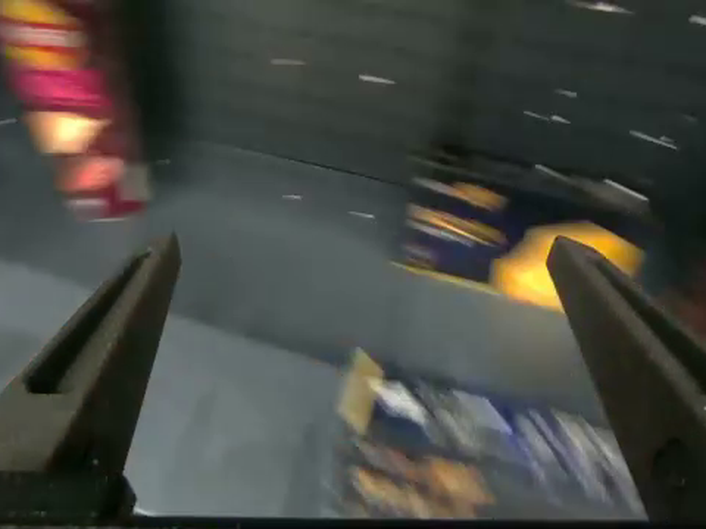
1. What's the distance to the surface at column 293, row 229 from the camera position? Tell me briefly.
About 419 mm.
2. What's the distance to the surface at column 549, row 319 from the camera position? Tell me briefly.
About 370 mm.
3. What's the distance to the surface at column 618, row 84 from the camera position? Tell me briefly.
About 379 mm.
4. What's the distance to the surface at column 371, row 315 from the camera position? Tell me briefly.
About 362 mm.
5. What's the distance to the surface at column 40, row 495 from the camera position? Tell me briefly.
About 58 mm.
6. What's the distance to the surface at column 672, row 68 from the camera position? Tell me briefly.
About 365 mm.
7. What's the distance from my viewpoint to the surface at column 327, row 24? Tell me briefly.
It's roughly 395 mm from the lens.
